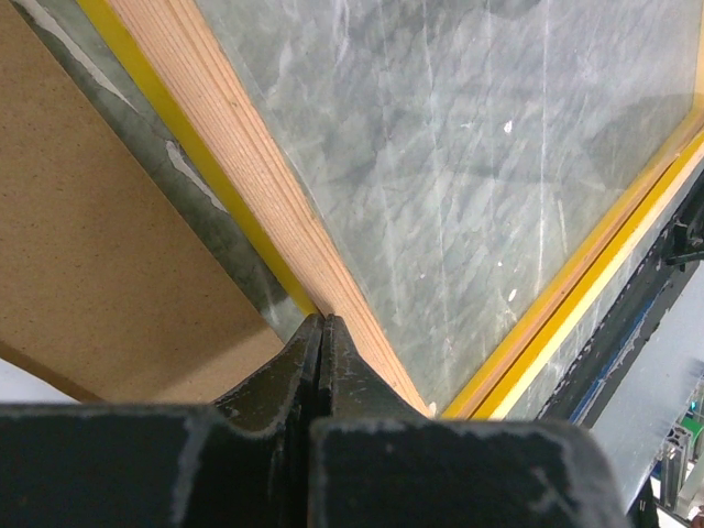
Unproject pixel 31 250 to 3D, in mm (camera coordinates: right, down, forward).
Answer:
(-72, -3, 104)

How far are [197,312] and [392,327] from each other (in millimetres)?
91

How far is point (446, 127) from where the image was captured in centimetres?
18.3

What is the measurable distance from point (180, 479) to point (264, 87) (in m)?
0.119

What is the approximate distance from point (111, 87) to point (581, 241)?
275 millimetres

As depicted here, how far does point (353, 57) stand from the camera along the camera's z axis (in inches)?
5.76

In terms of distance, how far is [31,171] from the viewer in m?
0.100

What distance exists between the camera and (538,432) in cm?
3.3

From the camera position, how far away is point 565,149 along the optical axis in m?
0.247

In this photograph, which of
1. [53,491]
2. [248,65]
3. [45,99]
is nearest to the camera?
[53,491]

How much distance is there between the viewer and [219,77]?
115mm

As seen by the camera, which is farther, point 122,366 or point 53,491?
point 122,366

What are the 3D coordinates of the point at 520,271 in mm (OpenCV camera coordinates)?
(91, 4, 259)

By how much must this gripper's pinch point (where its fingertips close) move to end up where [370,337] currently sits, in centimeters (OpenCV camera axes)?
(1.5, 0.9, 3.2)

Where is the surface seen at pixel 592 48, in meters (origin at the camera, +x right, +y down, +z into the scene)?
(0.117, -0.105, 0.232)

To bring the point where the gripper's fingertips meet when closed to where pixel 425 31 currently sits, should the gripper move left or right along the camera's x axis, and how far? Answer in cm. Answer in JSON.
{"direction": "right", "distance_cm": 3.3}

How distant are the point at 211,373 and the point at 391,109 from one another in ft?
0.345

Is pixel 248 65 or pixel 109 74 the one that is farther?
pixel 248 65

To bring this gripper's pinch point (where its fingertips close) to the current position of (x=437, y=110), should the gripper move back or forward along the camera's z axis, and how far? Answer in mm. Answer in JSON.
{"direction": "forward", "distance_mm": 29}

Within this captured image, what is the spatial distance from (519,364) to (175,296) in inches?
8.28

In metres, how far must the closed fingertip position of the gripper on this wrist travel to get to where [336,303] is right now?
0.015

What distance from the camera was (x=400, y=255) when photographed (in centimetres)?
19.1

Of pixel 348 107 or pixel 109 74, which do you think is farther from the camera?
pixel 348 107

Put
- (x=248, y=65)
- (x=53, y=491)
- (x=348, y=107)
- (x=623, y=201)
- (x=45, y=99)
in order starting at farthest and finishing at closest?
(x=623, y=201) → (x=348, y=107) → (x=248, y=65) → (x=45, y=99) → (x=53, y=491)

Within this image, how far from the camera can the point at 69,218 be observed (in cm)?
10.8

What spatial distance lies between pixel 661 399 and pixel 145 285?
0.688 m

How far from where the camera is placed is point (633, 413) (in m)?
0.527
